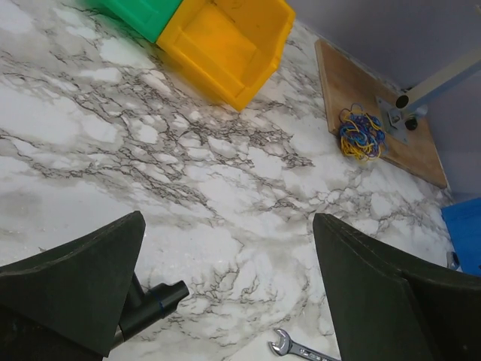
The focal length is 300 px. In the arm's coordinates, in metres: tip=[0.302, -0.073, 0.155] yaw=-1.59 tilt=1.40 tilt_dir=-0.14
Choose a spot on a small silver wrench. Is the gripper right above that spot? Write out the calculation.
Small silver wrench: pixel (286, 346)
Where the gripper would land: (139, 268)
Error right in the picture ≈ 0.163 m
Error up in the picture ≈ -0.061 m
Picture right, in the arm's axes = (cos(yaw), sin(yaw)) = (cos(-1.59), sin(-1.59)) = (-0.019, -1.000)
Picture up, in the arm's axes = (-sin(yaw), cos(yaw)) = (1.000, -0.019)
Move = error right * picture right + error up * picture up = 0.163 * (-0.019, -1.000) + (-0.061) * (1.000, -0.019) = (-0.064, -0.162) m
New position = tip + move = (0.302, -0.073) + (-0.064, -0.162) = (0.238, -0.235) m
Length of the move = sqrt((-0.064)^2 + (-0.162)^2) = 0.174 m
Lined up (within 0.02 m)? 0.174 >= 0.02, so no
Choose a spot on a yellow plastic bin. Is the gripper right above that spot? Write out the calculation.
Yellow plastic bin: pixel (224, 44)
Where the gripper would land: (139, 268)
Error right in the picture ≈ 0.062 m
Error up in the picture ≈ 0.317 m
Picture right, in the arm's axes = (cos(yaw), sin(yaw)) = (cos(-1.59), sin(-1.59)) = (-0.019, -1.000)
Picture up, in the arm's axes = (-sin(yaw), cos(yaw)) = (1.000, -0.019)
Move = error right * picture right + error up * picture up = 0.062 * (-0.019, -1.000) + 0.317 * (1.000, -0.019) = (0.316, -0.068) m
New position = tip + move = (0.302, -0.073) + (0.316, -0.068) = (0.618, -0.141) m
Length of the move = sqrt(0.316^2 + (-0.068)^2) = 0.323 m
Lined up (within 0.02 m)? 0.323 >= 0.02, so no
